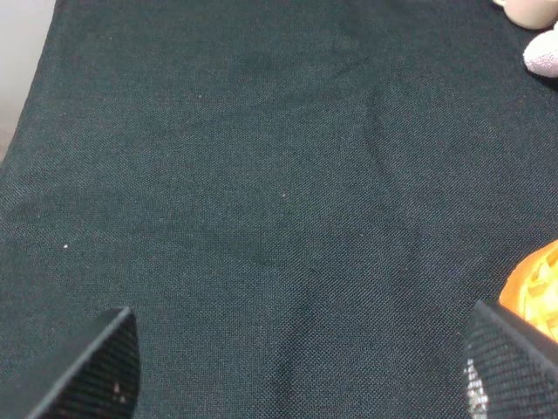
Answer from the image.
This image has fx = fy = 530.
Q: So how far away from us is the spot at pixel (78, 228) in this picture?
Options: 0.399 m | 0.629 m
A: 0.399 m
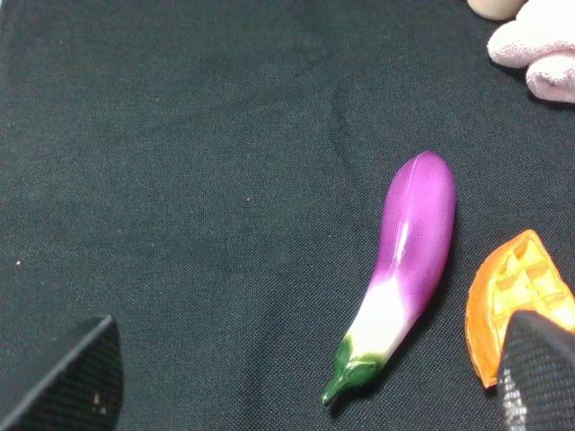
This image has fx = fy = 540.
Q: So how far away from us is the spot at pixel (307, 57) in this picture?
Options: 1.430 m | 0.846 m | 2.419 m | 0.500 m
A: 0.500 m
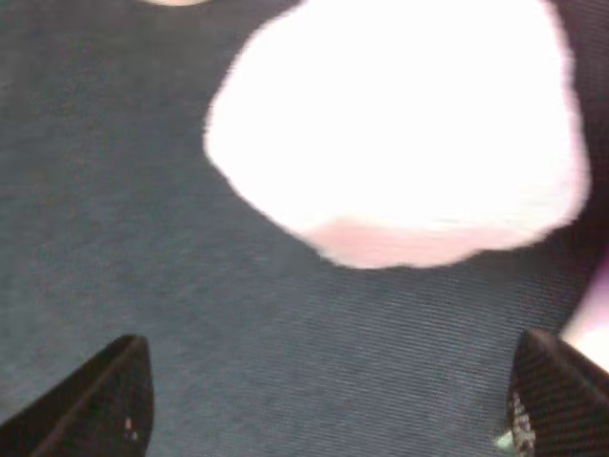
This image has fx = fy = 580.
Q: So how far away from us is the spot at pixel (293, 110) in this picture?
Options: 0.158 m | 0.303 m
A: 0.158 m
